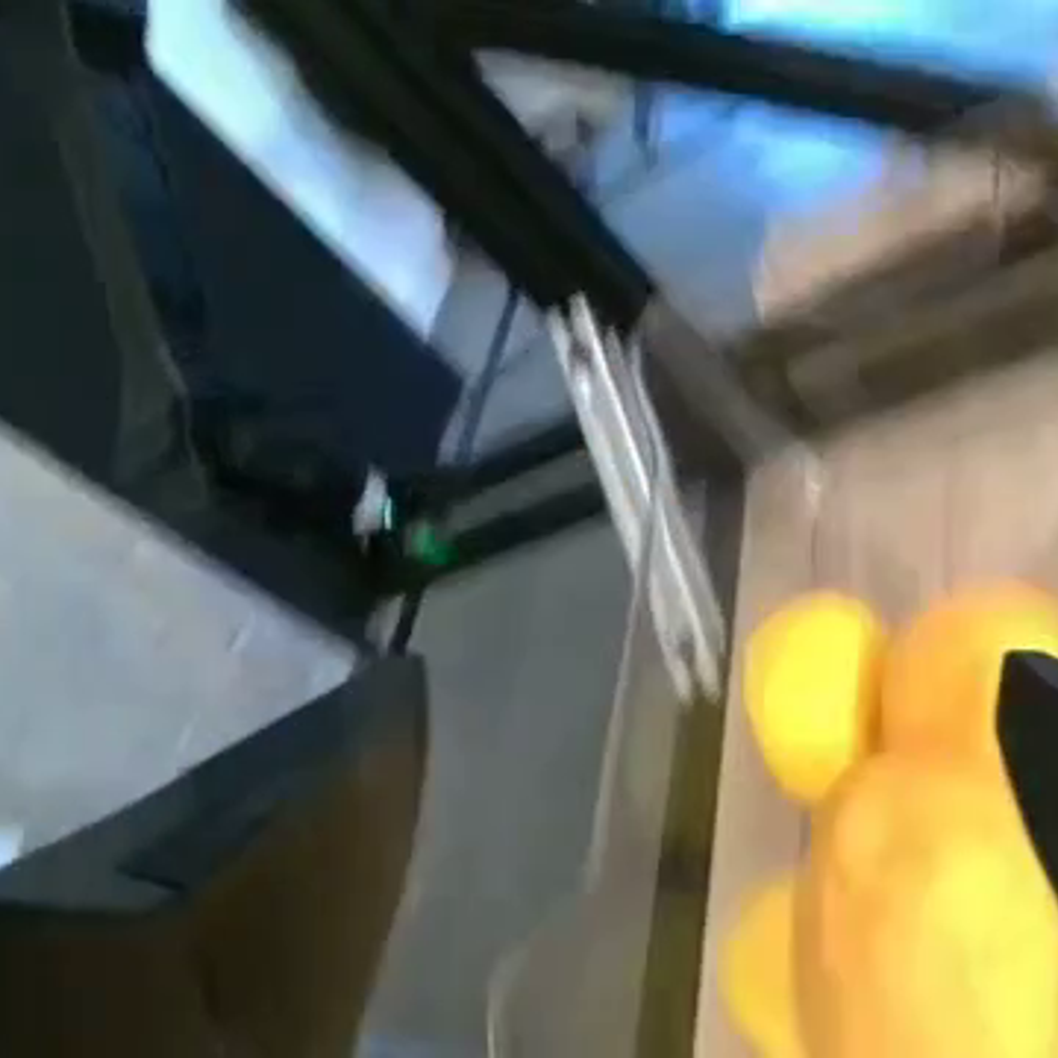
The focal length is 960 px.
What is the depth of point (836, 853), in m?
0.229
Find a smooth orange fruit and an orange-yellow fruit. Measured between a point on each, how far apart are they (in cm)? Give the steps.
Smooth orange fruit: pixel (756, 965), depth ≈ 24.3 cm
Orange-yellow fruit: pixel (815, 648), depth ≈ 27.8 cm
Offset across the image ≈ 8.0 cm
Depth offset = 27.8 - 24.3 = 3.5 cm
Distance = sqrt(offset across the image^2 + depth offset^2) = sqrt(8.0^2 + 3.5^2) = 8.7 cm
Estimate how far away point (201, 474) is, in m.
0.480
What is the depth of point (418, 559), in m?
0.545
